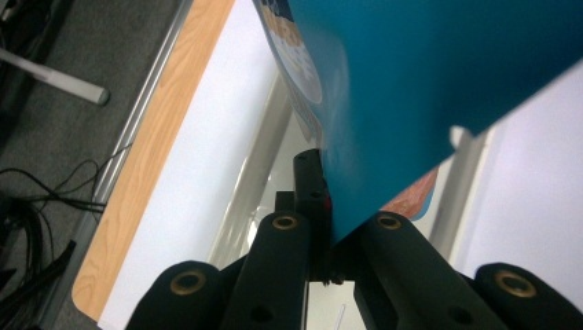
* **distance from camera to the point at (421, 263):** 6.2 cm
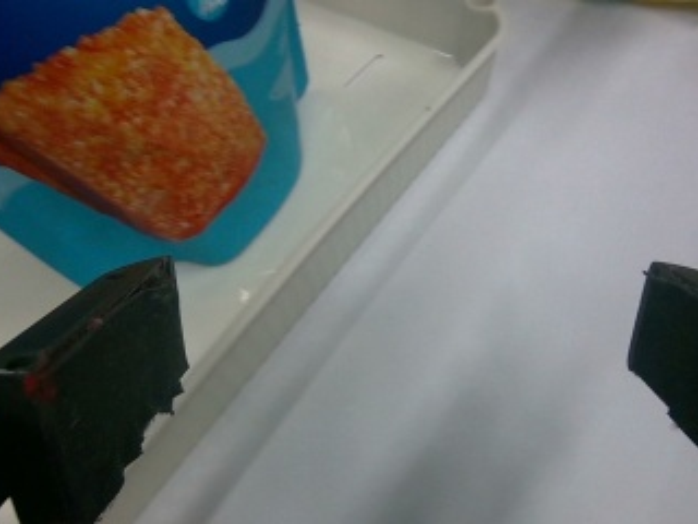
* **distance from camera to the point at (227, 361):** 16.7 cm
